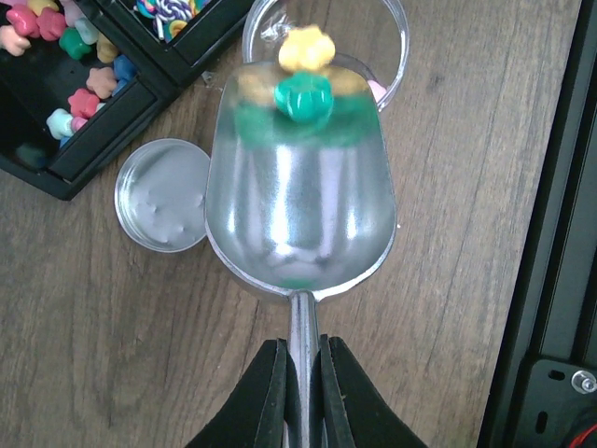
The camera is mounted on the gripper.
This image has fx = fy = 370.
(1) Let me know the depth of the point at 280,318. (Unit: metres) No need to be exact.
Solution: Depth: 0.28 m.
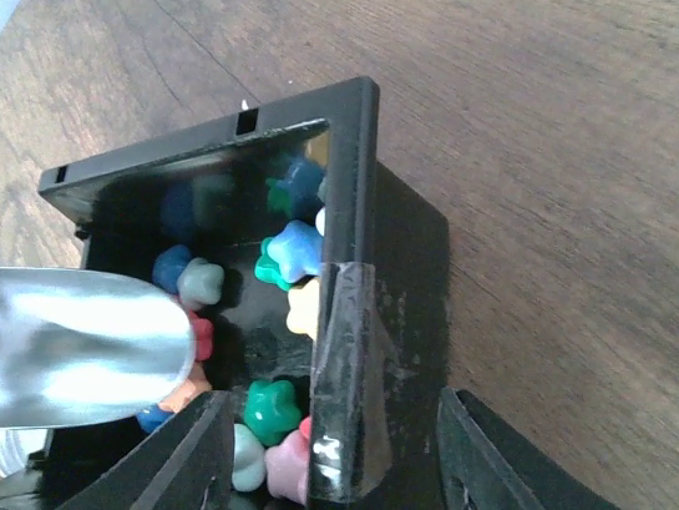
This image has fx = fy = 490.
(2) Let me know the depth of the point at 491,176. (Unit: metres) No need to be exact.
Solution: Depth: 0.17 m.
